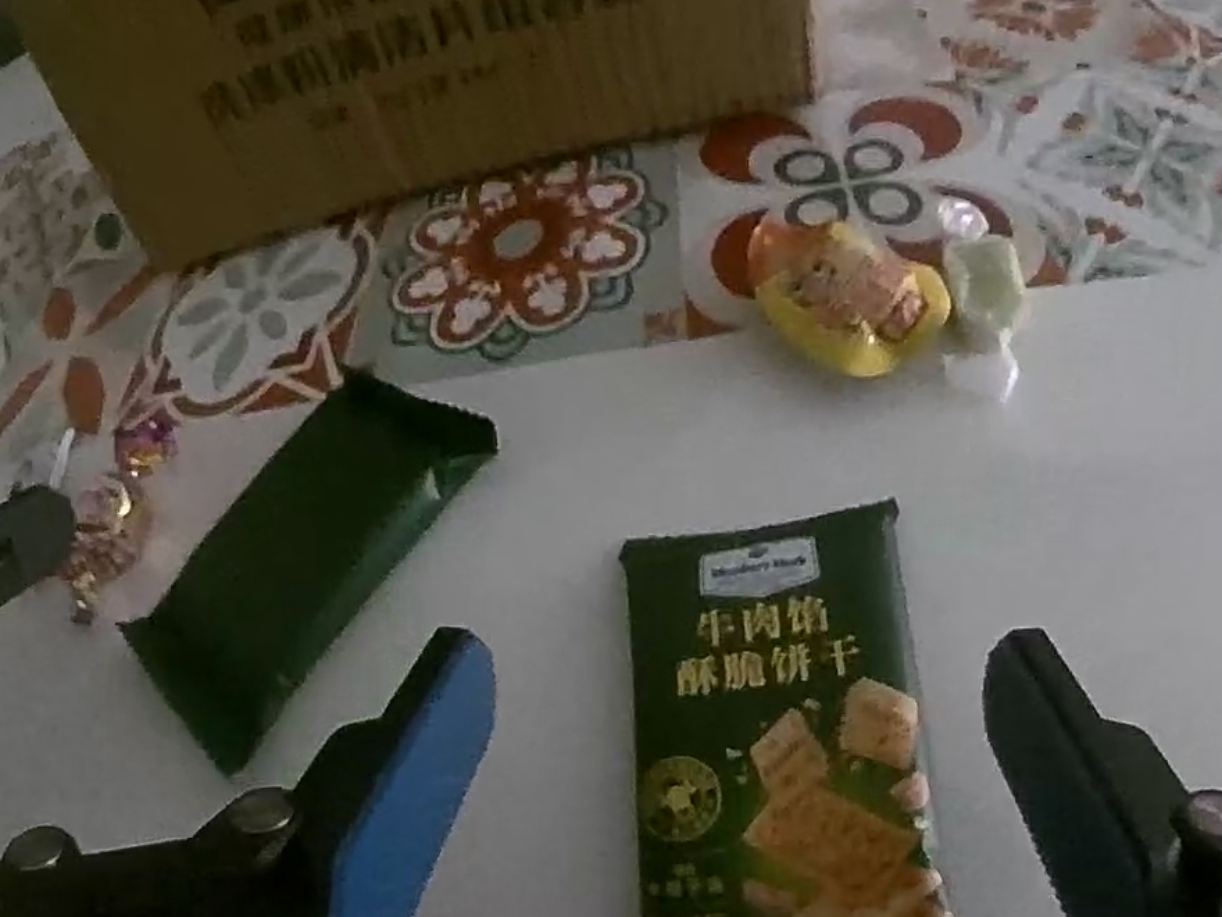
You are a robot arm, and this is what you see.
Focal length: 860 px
Because of the yellow snack, which side of the frame is the risky lane, left or right? Answer: Right
If a box is put right beside the green biscuit packet located at [790, 784] on its right-hand side in the picture, is it horizontally closer to the pale candy located at [985, 298] than the green biscuit packet located at [790, 784] is? Answer: Yes
Would the green biscuit packet located at [790, 784] lead if the green biscuit packet located at [790, 784] and the pale candy located at [985, 298] got reeled in toward the camera together? Answer: Yes
With the least rotation, the arm should get the pale candy located at [985, 298] off the edge of the image. Should the camera yaw left or right? Answer: Left
If one sentence says the yellow snack is not left of centre and another says the yellow snack is not right of centre, which sentence is correct, the second or the first? Answer: The first
